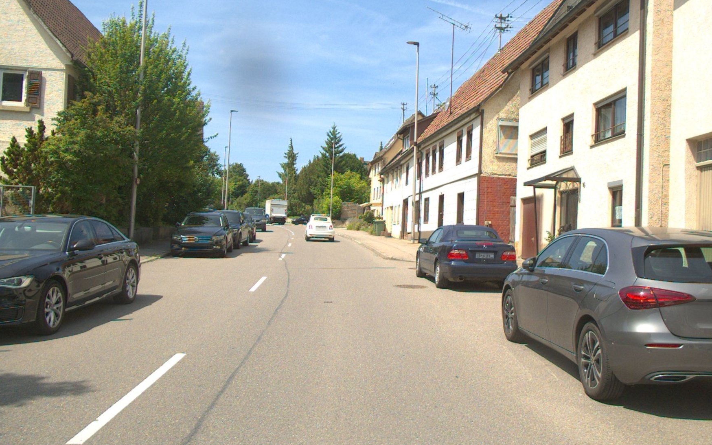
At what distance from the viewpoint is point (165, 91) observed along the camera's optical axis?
24.7m

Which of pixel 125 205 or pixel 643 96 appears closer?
pixel 643 96

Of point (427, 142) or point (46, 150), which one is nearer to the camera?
point (46, 150)

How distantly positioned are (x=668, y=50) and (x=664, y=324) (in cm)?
1101

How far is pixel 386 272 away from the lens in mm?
18022

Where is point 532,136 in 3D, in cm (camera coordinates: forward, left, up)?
(2249, -610, 284)

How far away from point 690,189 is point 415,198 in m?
23.7

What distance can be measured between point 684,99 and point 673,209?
6.81 ft

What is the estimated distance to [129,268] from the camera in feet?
36.9

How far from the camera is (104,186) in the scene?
21563mm

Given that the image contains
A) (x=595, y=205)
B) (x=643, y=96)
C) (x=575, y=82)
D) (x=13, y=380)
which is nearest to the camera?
(x=13, y=380)

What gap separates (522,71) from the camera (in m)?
23.6

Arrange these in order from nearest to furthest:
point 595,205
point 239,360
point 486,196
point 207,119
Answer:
1. point 239,360
2. point 595,205
3. point 486,196
4. point 207,119

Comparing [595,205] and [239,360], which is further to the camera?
[595,205]

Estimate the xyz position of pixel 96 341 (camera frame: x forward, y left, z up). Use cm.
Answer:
(799, 311, -136)

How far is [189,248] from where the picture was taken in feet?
72.3

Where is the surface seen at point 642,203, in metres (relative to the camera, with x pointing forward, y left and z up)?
(14.34, -6.33, 0.40)

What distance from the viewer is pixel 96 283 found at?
9558mm

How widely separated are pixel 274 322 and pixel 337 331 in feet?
4.08

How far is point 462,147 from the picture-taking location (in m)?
27.3

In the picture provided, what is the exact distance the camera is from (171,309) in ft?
35.1

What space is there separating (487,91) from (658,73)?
41.6 ft

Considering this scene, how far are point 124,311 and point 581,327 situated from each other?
7154mm
